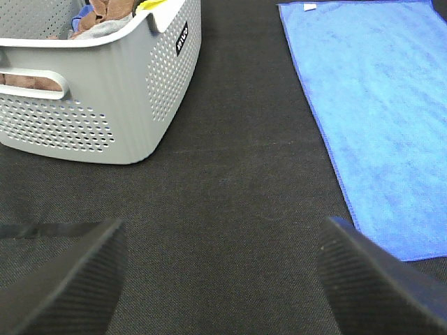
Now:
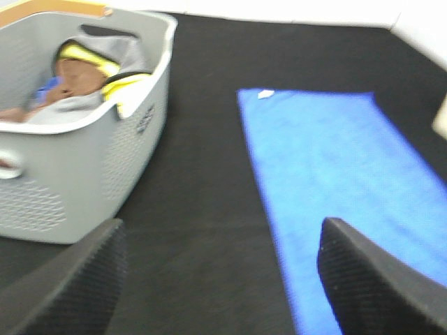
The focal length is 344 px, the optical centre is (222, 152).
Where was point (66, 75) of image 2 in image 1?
[97, 0]
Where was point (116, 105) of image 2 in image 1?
[151, 14]
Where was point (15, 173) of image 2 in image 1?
[62, 93]
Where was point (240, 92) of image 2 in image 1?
[282, 6]
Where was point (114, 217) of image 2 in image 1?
[161, 139]
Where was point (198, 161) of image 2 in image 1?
[240, 82]
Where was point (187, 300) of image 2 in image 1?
[242, 212]
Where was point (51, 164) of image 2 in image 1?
[95, 79]
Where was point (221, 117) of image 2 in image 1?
[262, 36]
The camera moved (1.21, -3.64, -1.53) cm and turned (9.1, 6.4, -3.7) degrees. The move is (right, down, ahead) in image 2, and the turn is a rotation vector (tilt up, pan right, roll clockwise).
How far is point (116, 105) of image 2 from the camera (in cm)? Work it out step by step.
Same point in image 1: (151, 14)
Lens distortion: small
With the camera's turn undone = (151, 14) rotated by (-9.1, -6.4, 3.7) degrees = (122, 66)
Disparity in y = 66 - 105 = -39 px
Pixels from centre = 66 - 152 = -86 px
Depth = (focal length × move down - pixels from centre × move ahead) / disparity = (344 × (-3.64) - (-86) × (-1.53)) / (-39) = (-1252.16 - 131.58) / (-39) = -1383.74 / (-39) = 35.5 cm
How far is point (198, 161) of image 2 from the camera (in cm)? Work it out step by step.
Same point in image 1: (240, 82)
Lens distortion: small
With the camera's turn undone = (240, 82) rotated by (-9.1, -6.4, 3.7) degrees = (204, 138)
Disparity in y = 138 - 161 = -23 px
Pixels from centre = 138 - 152 = -14 px
Depth = (focal length × move down - pixels from centre × move ahead) / disparity = (344 × (-3.64) - (-14) × (-1.53)) / (-23) = (-1252.16 - 21.42) / (-23) = -1273.58 / (-23) = 55.4 cm
